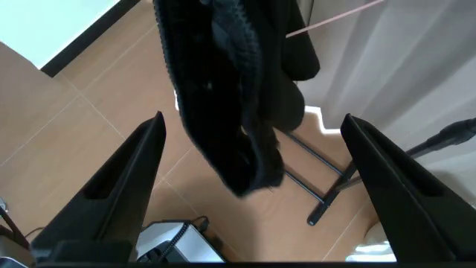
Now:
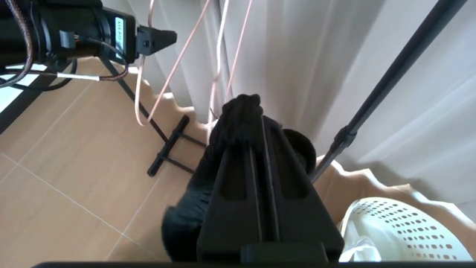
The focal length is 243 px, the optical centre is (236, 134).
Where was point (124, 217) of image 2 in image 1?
[167, 163]
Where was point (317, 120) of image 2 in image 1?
[393, 107]
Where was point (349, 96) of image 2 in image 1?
[448, 86]
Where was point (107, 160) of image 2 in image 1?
[158, 106]
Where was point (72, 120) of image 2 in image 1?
[131, 61]
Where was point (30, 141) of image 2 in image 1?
[92, 74]
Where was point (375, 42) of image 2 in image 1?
out of view
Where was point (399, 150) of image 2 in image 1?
out of view
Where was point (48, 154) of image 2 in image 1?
[107, 89]
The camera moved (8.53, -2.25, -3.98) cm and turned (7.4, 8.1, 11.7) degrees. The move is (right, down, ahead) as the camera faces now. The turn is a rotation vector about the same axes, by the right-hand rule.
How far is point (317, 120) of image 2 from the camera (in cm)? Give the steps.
In image 1: (393, 107)
Lens distortion: small
Without the rotation = (393, 107) rotated by (-7.4, -8.1, -11.7) degrees = (342, 114)
Disparity in x = 342 − 317 = 25 px
Pixels from centre = 342 − 236 = 106 px
Depth = (focal length × move right − pixels from centre × move ahead) ÷ disparity = (243 × 8.53 − 106 × (-3.98)) ÷ 25 = (2072.79 − (-421.88)) ÷ 25 = 2494.67 ÷ 25 = 99.8 cm
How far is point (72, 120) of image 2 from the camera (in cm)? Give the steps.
In image 1: (131, 61)
Lens distortion: small
Without the rotation = (131, 61) rotated by (-7.4, -8.1, -11.7) degrees = (80, 117)
Disparity in x = 80 − 72 = 8 px, too small to triangulate
Depth by eye ≈ 151.4 cm
